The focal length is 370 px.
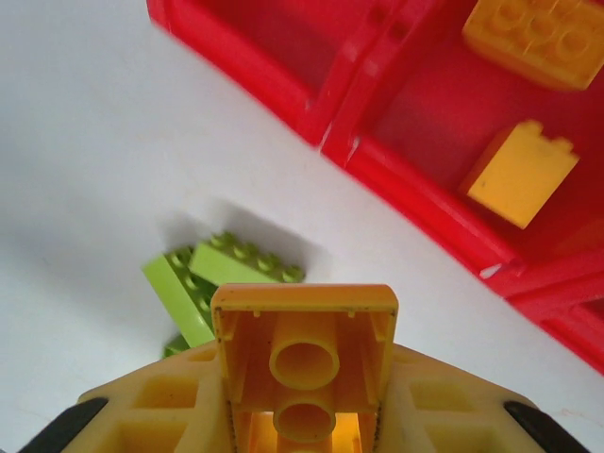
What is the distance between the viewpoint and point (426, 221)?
18.4cm

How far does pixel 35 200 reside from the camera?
27.3cm

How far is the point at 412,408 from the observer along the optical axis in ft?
0.203

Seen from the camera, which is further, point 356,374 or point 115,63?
point 115,63

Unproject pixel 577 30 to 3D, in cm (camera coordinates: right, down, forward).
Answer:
(12.7, -9.0, 16.9)

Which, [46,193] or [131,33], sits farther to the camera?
[46,193]

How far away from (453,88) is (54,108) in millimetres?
264

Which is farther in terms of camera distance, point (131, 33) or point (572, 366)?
point (131, 33)

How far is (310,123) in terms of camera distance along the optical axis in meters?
0.180

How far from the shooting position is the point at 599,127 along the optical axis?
0.190 metres

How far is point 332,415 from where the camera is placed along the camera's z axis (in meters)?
0.074

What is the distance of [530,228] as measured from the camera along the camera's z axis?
0.609 ft

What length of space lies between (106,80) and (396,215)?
211 mm

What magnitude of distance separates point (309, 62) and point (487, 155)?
0.111m

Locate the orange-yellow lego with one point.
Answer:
(304, 344)

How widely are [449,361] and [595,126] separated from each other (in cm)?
15.2

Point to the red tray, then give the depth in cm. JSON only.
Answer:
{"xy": [377, 56], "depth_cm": 13.6}

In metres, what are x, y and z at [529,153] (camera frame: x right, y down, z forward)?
(0.107, -0.034, 0.171)

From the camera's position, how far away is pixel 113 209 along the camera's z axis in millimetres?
260
